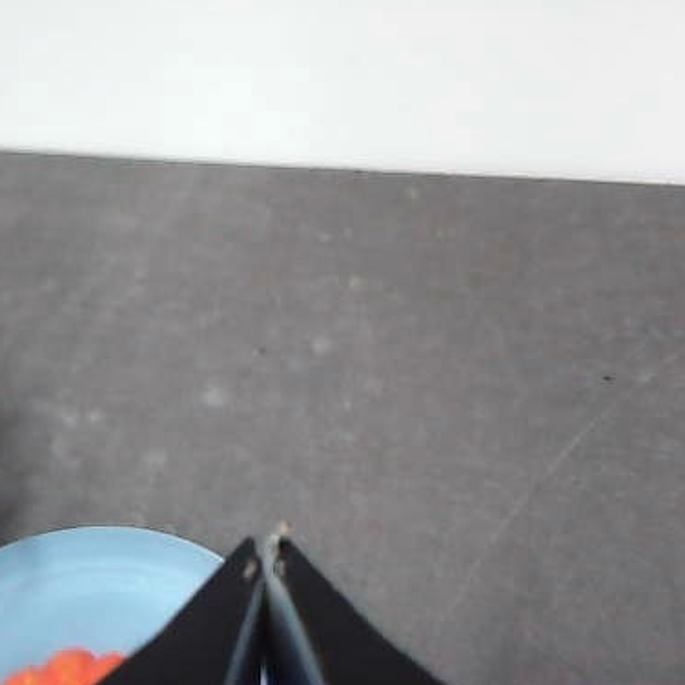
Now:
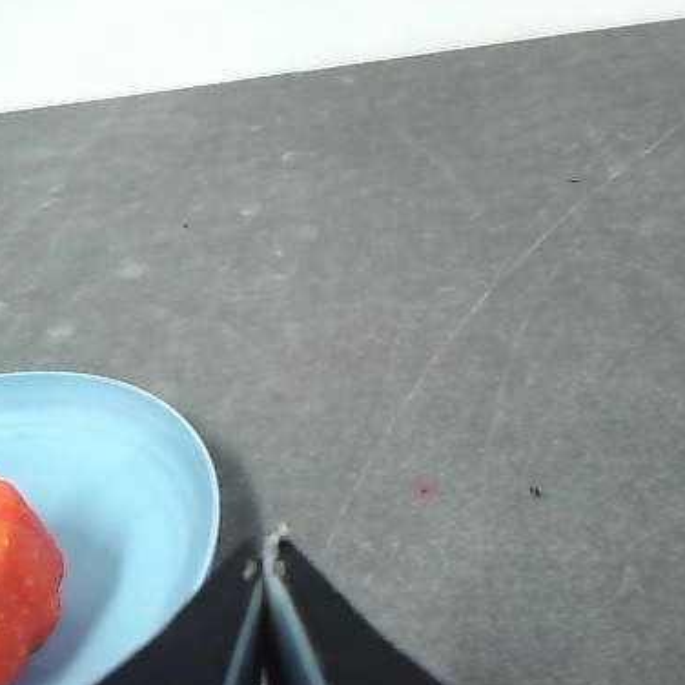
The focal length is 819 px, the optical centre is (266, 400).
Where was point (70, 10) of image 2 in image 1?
[163, 75]
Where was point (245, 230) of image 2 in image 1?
[316, 369]
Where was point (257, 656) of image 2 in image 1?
on the gripper
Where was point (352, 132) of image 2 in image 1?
[415, 264]
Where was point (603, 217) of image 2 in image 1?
[629, 430]
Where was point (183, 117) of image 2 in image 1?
[257, 205]
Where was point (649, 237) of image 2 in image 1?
[665, 463]
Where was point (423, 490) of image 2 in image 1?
out of view
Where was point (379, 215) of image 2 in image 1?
[436, 380]
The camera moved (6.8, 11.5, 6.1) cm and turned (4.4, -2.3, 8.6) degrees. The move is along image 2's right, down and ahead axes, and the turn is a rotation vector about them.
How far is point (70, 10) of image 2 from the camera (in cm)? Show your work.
Same point in image 1: (163, 75)
Lens distortion: small
With the camera's turn undone = (163, 75) rotated by (-4.4, 2.3, -8.6) degrees = (157, 163)
Shift in y = 163 - 10 = 153 px
Pixels from centre = 163 - 400 = -237 px
Depth = (focal length · move down - pixels from centre · move ahead) / shift = (819 · 11.5 - (-237) · 6.1) / 153 = (9418.5 - (-1445.7)) / 153 = 10864.2 / 153 = 71.0 cm
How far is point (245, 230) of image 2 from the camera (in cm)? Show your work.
Same point in image 1: (316, 369)
Lens distortion: small
With the camera's turn undone = (316, 369) rotated by (-4.4, 2.3, -8.6) degrees = (348, 422)
Shift in y = 422 - 230 = 192 px
Pixels from centre = 422 - 400 = 22 px
Depth = (focal length · move down - pixels from centre · move ahead) / shift = (819 · 11.5 - 22 · 6.1) / 192 = (9418.5 - 134.2) / 192 = 9284.3 / 192 = 48.4 cm
